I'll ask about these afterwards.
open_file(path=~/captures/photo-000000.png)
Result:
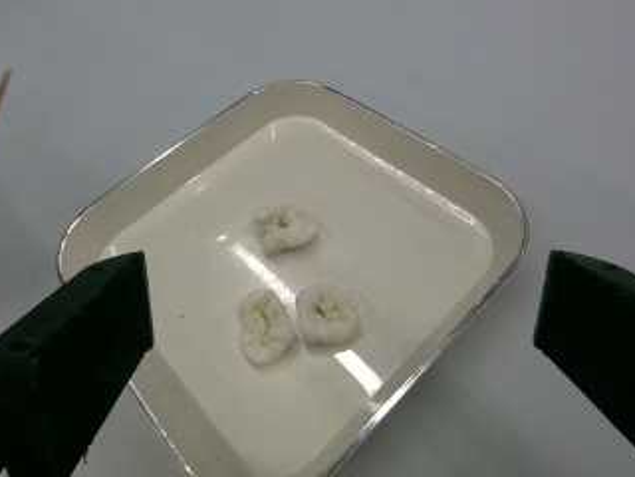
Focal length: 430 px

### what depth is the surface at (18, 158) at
Around 24 centimeters.

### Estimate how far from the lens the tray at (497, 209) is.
Around 17 centimeters.

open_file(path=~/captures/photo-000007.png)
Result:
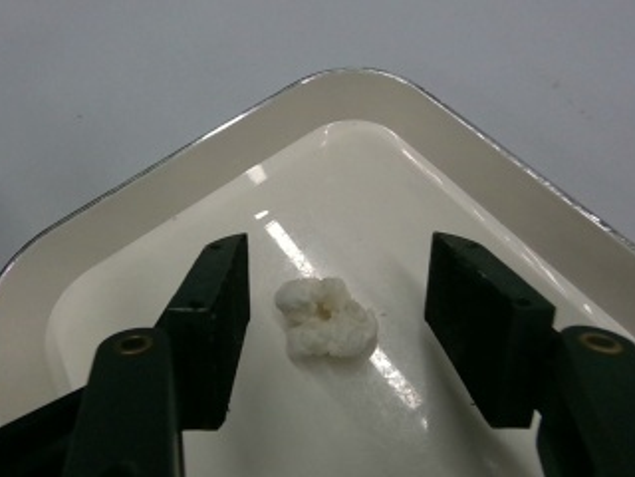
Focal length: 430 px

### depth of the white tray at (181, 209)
Around 15 centimeters.

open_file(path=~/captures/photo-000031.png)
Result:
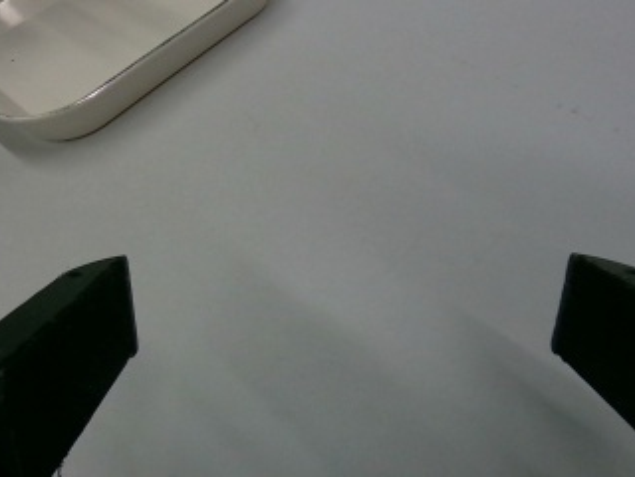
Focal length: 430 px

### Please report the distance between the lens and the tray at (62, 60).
Around 20 centimeters.

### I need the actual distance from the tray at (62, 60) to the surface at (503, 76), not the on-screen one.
Around 20 centimeters.

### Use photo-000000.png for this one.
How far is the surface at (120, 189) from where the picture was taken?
Around 19 centimeters.

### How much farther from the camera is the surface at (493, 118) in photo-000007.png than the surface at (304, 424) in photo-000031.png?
5 centimeters.

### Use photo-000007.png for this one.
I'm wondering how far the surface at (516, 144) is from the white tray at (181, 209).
Around 12 centimeters.

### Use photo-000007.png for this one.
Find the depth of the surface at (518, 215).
Around 12 centimeters.

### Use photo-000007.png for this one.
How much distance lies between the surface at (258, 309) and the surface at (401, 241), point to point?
Around 5 centimeters.

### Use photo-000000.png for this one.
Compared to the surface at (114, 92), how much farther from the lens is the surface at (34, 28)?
Around 6 centimeters.

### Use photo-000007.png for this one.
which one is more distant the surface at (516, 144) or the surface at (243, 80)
The surface at (243, 80).

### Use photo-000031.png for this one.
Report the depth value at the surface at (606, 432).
Around 10 centimeters.

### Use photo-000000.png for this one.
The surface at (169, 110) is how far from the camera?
Around 25 centimeters.

